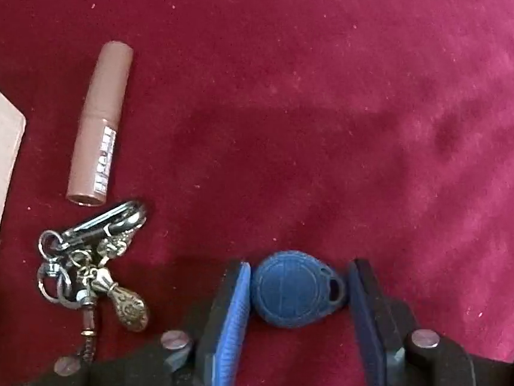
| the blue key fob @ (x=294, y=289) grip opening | 2.9cm |
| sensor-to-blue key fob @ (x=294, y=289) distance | 11.7cm |
